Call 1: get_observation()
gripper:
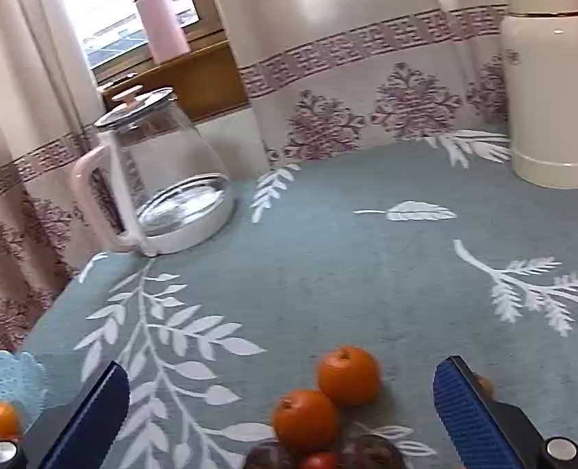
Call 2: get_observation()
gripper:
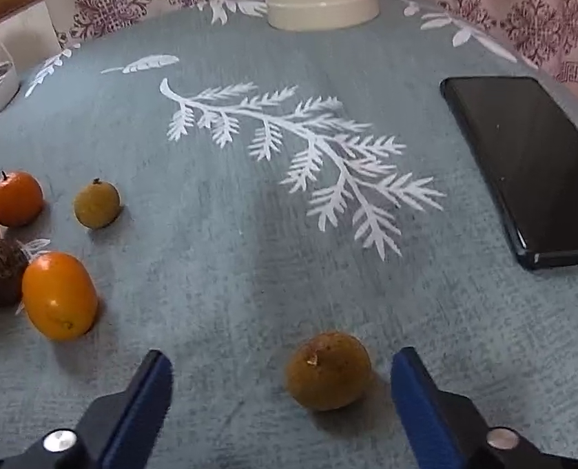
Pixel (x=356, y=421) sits 13.0 cm from the camera.
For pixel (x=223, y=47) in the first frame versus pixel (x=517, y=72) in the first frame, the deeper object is pixel (x=223, y=47) in the first frame.
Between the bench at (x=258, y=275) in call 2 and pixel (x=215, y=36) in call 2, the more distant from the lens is pixel (x=215, y=36) in call 2.
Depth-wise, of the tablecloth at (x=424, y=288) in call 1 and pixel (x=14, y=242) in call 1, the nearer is the tablecloth at (x=424, y=288) in call 1.
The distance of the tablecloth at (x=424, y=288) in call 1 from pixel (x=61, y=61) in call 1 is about 69.3 cm.
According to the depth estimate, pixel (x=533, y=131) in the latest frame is 21.6 cm from the camera.
